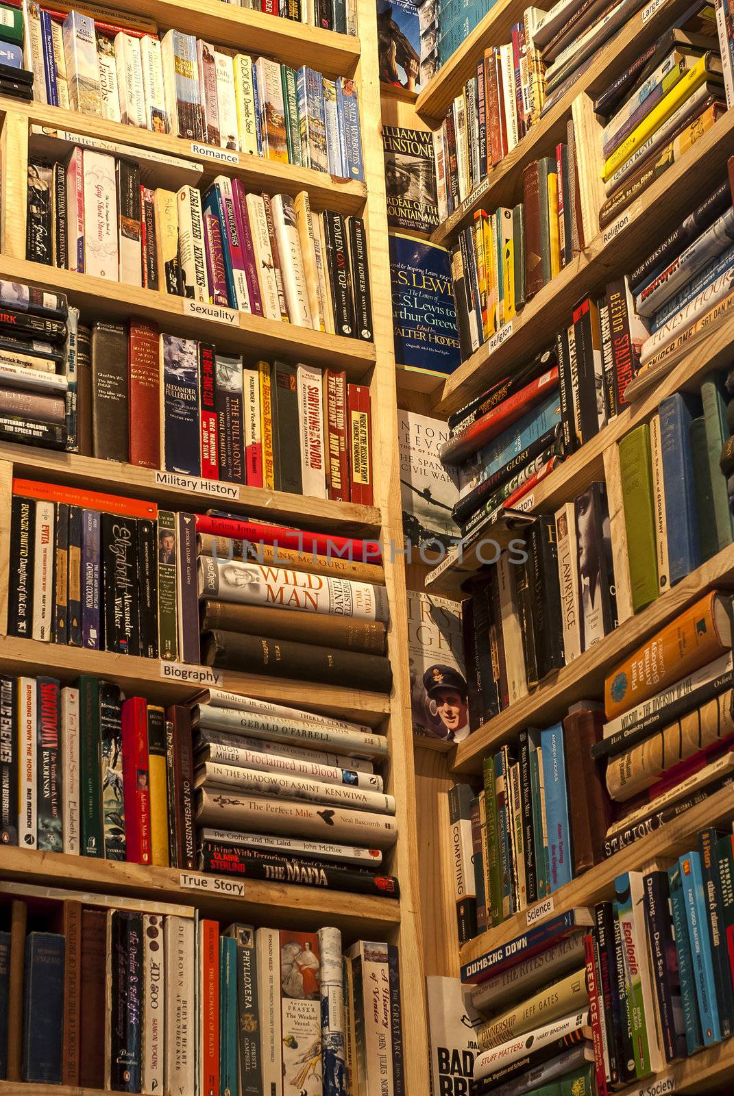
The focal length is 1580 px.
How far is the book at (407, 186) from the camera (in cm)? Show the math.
Opposite edges: (406, 127), (412, 232)
Real span ~ 23.3 cm
Span in pixels = sqrt((412 - 406)**2 + (232 - 127)**2) = 105 px
Depth = focal length * real span / span in pixels = 1580 * 23.3 / 105 = 350.6 cm
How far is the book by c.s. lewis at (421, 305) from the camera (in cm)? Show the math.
Opposite edges: (419, 239), (430, 373)
Real span ~ 28.5 cm
Span in pixels = sqrt((430 - 419)**2 + (373 - 239)**2) = 134 px
Depth = focal length * real span / span in pixels = 1580 * 28.5 / 134 = 336.0 cm
